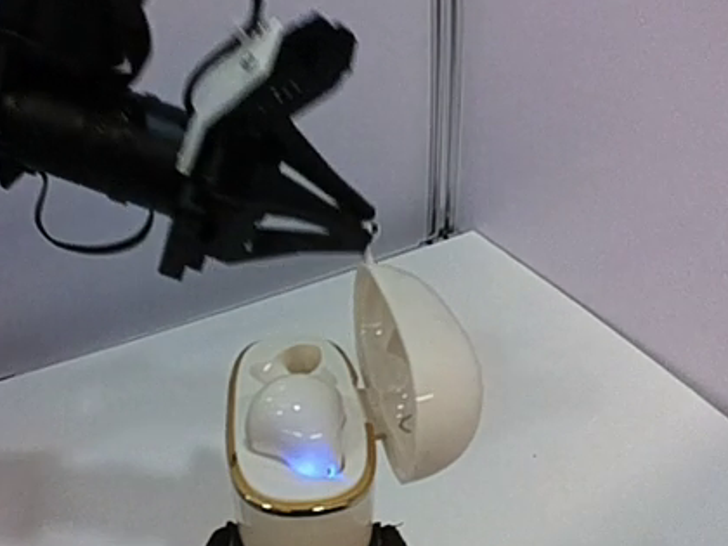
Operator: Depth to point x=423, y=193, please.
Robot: 34.5 inches from the camera.
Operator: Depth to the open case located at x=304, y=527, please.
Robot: 3.1 inches from the camera.
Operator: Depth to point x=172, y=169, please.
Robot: 10.4 inches from the camera.
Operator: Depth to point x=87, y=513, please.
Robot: 17.7 inches from the camera.
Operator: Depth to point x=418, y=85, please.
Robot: 30.8 inches from the camera.
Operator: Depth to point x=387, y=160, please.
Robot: 31.9 inches from the camera.
